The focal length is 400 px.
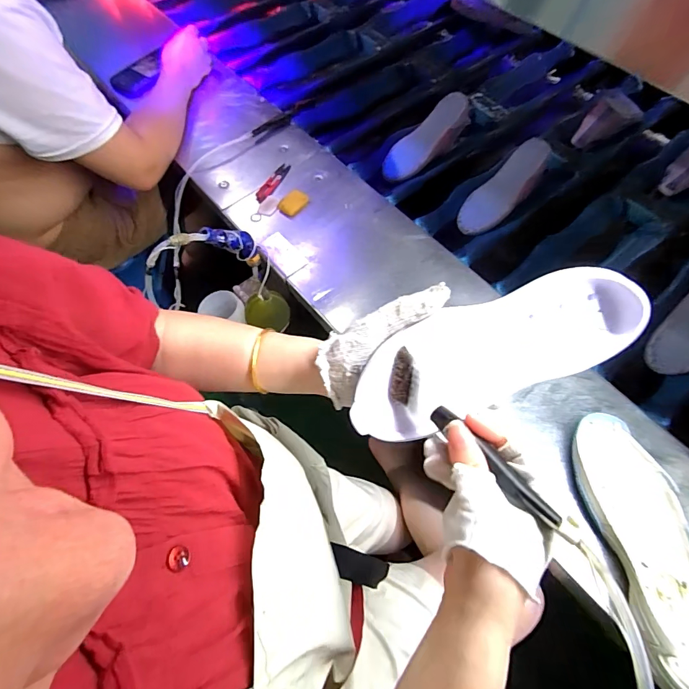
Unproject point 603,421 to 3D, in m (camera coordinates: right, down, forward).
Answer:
(0.332, 0.099, 0.513)

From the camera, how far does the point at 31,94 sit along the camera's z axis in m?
0.545

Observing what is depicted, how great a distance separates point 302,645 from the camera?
235mm

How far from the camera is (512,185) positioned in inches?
29.19

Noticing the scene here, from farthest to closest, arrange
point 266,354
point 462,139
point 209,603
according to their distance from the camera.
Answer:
point 462,139, point 266,354, point 209,603

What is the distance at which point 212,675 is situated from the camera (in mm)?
193

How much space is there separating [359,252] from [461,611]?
0.540 metres

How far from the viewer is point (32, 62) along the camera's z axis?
0.527 m

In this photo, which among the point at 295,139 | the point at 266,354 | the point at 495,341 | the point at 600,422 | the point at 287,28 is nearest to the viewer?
the point at 495,341

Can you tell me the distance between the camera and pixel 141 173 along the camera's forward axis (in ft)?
2.269

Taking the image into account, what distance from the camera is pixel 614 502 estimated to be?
471 mm

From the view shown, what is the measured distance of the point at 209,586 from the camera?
221 millimetres

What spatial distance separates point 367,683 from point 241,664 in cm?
27.2

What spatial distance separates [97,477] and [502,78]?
1.173 metres

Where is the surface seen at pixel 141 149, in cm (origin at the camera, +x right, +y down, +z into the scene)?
(-34.9, -33.6, 68.6)

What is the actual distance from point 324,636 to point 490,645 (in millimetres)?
100

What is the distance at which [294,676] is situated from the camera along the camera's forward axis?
227 mm

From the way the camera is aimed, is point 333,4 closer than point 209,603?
No

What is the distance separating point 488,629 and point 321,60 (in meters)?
1.226

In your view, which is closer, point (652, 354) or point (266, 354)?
point (266, 354)

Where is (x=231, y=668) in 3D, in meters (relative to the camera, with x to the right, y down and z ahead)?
(-0.057, 0.163, 0.201)

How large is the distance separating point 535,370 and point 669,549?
0.332 metres

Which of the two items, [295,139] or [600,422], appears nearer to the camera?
[600,422]
